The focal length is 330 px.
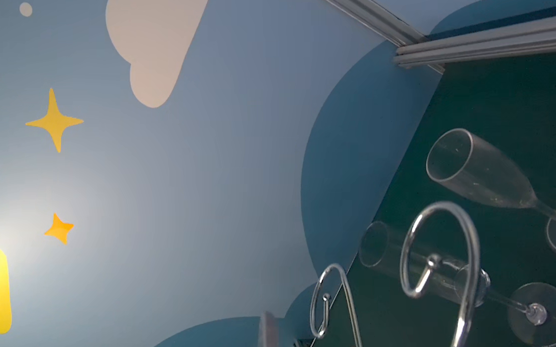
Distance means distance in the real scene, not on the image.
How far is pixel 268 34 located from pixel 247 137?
0.202m

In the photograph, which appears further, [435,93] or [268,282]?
[268,282]

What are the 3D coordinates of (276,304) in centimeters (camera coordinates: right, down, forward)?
(-0.4, 31.2, 83.4)

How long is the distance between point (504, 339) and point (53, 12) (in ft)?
2.826

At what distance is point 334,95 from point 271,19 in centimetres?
20.3

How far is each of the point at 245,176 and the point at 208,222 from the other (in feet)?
0.422

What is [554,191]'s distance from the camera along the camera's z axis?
1.451ft

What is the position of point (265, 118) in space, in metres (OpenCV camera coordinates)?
(-0.027, -0.113, 0.732)

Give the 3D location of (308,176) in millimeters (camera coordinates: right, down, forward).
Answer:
(71, 7, 782)

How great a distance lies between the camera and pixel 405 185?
27.88 inches

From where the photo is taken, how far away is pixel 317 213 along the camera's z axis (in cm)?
80.6

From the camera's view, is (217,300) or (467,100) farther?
(217,300)

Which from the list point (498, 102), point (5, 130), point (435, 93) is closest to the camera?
point (498, 102)

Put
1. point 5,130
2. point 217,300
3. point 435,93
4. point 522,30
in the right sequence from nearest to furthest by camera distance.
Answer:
point 522,30, point 5,130, point 435,93, point 217,300

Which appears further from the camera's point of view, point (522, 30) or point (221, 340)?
point (221, 340)

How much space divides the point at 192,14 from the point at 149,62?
12.1 cm

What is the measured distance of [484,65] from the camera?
0.635 meters

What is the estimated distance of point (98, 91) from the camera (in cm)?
64.6

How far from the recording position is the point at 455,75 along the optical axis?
0.694 metres

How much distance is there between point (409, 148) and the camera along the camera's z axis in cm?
73.8

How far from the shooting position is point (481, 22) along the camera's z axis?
1.914ft

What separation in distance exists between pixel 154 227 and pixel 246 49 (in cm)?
41.0

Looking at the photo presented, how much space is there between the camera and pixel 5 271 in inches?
26.54
